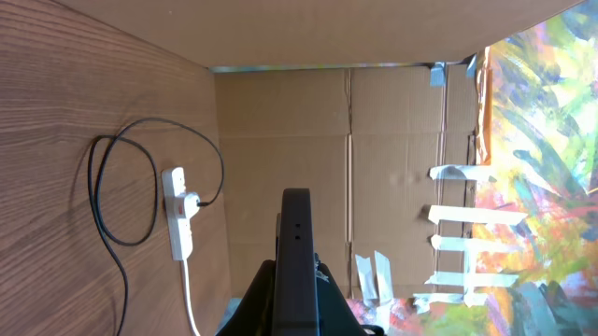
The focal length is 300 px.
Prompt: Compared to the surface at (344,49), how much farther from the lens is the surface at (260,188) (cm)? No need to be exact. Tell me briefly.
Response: Around 31 centimetres deeper.

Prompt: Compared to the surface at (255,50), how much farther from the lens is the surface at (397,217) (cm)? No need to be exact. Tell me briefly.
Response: Around 32 centimetres deeper.

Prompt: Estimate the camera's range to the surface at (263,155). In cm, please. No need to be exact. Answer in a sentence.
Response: It's about 103 centimetres away.

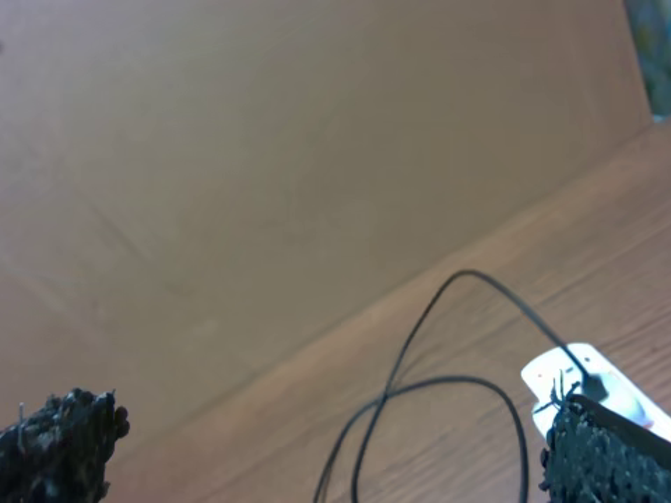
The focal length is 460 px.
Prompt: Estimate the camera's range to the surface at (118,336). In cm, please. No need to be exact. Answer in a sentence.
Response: It's about 65 centimetres away.

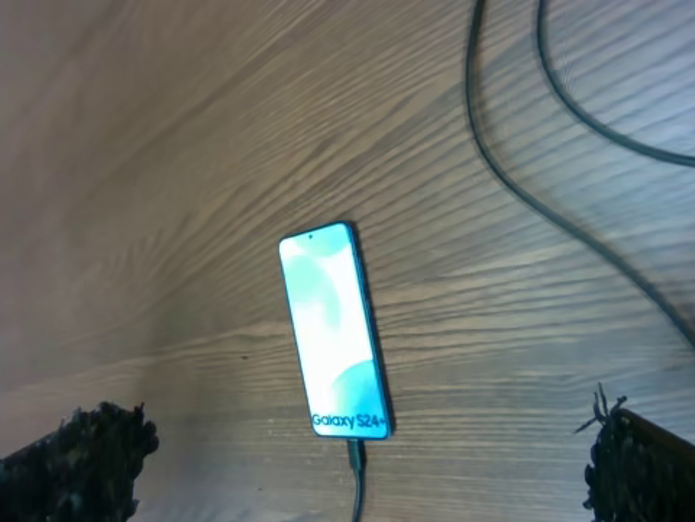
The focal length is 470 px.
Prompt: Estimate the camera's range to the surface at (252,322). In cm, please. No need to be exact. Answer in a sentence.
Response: It's about 42 centimetres away.

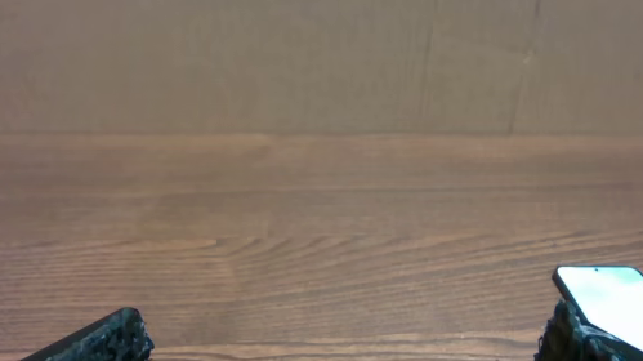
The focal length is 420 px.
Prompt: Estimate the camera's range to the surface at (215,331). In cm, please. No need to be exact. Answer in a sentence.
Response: It's about 31 centimetres away.

